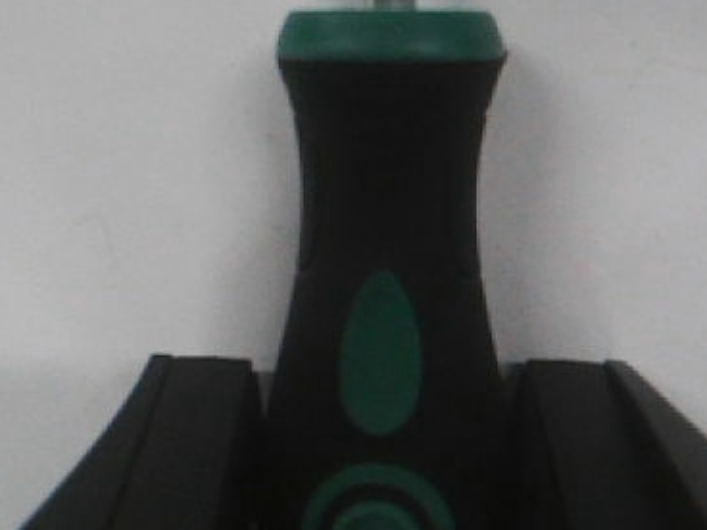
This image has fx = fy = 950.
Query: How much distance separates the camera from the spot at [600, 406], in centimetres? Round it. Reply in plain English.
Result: The camera sees the spot at [600, 406] at a depth of 10cm.
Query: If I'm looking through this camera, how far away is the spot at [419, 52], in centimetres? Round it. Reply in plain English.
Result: The spot at [419, 52] is at a depth of 9cm.
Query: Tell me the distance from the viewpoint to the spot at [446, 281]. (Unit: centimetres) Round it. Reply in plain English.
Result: Relative to the camera, the spot at [446, 281] sits at a depth of 10cm.
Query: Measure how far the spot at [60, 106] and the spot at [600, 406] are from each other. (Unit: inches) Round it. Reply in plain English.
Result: The real-world distance between the spot at [60, 106] and the spot at [600, 406] is approximately 3in.
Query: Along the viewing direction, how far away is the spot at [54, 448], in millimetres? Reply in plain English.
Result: The z-distance from the camera to the spot at [54, 448] is 129mm.
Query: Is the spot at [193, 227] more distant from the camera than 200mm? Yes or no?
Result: no
